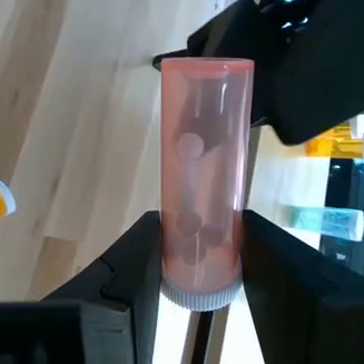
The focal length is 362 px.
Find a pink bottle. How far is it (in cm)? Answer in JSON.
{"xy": [204, 164], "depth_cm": 9.5}
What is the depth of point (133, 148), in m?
0.39
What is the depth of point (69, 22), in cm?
32.6
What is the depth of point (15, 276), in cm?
29.1
